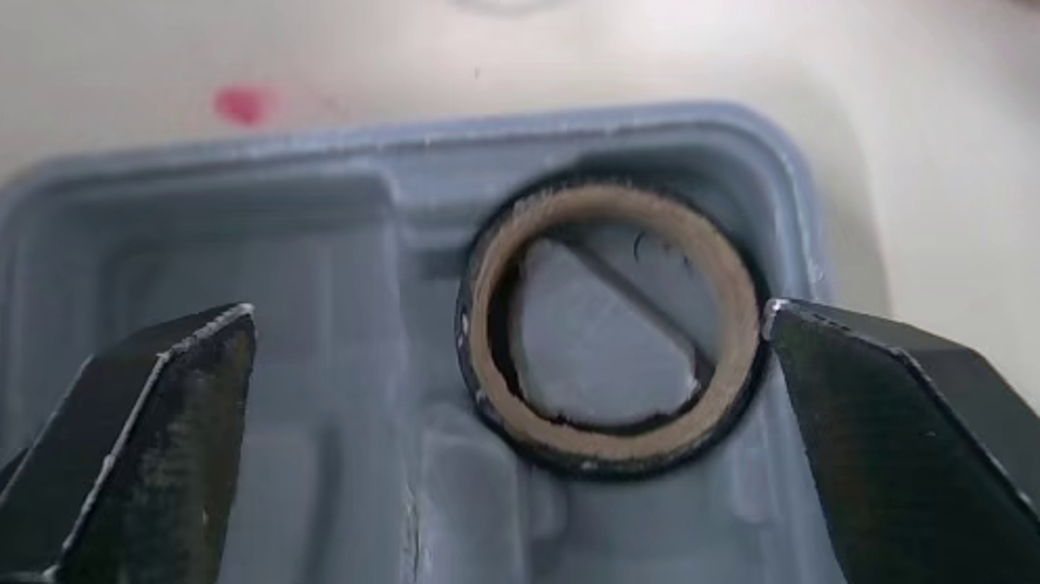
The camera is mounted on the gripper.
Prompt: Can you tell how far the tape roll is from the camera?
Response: 11.4 cm

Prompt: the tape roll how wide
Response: 4.2 cm

